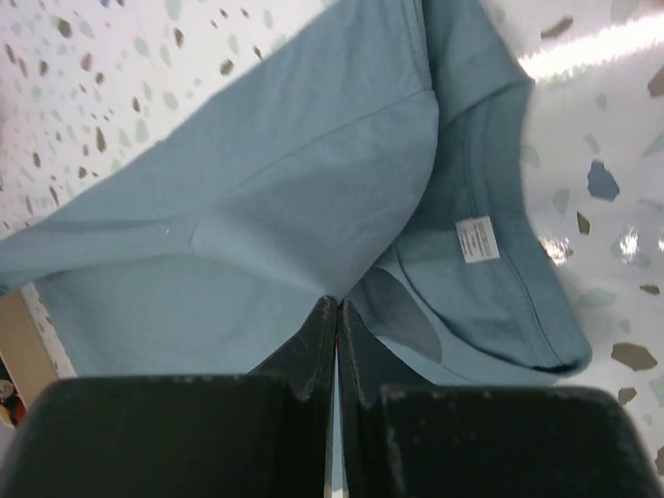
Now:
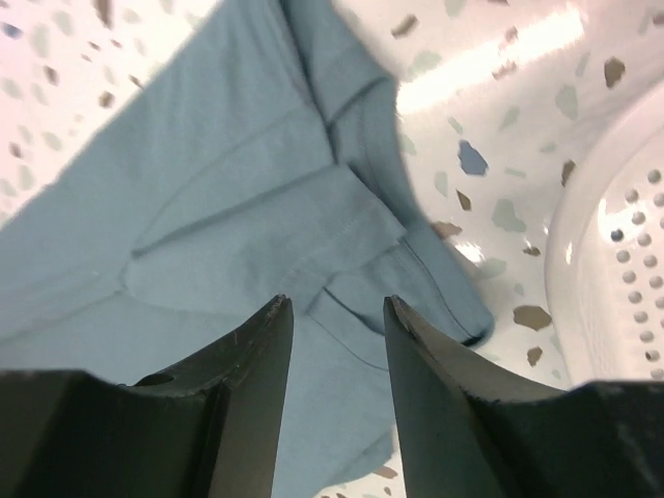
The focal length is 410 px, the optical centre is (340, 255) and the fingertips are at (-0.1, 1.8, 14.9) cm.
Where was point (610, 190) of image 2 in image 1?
out of view
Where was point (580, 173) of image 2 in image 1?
out of view
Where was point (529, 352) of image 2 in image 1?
[621, 391]
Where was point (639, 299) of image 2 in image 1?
out of view
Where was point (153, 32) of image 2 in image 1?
[281, 6]
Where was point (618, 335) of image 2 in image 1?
out of view
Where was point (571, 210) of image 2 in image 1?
out of view
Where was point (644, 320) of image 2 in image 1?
out of view
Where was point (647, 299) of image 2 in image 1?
out of view
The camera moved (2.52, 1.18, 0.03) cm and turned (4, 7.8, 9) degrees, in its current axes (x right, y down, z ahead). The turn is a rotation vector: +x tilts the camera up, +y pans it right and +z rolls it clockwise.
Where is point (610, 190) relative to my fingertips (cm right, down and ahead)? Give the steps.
In image 1: out of view, so can't triangulate
Depth ~ 20.0 cm
Right of the camera ~ 13.4 cm
Down from the camera ~ -3.2 cm
From the fingertips = (right, down, depth) - fingertips = (13.4, -3.2, 20.0) - (-0.1, 1.8, 14.9) = (13.5, -5.0, 5.1) cm
Between the fingers? no
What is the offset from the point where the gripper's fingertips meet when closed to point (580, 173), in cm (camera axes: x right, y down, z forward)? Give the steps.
In image 1: out of view, so can't triangulate
Depth ~ 13.3 cm
Right of the camera = (x - centre x) * depth / focal length = (580 - 340) * 13.3 / 410 = 7.8 cm
Down from the camera = (y - centre y) * depth / focal length = (173 - 255) * 13.3 / 410 = -2.7 cm
From the fingertips = (right, down, depth) - fingertips = (7.8, -2.7, 13.3) - (-0.1, 1.8, 14.9) = (7.9, -4.5, -1.6) cm
Between the fingers? no
